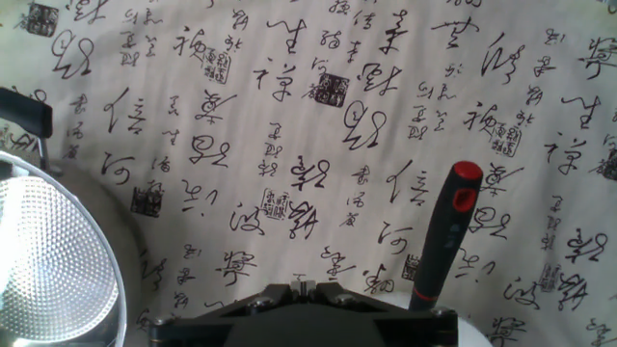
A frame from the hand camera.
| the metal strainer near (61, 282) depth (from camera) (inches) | 16 |
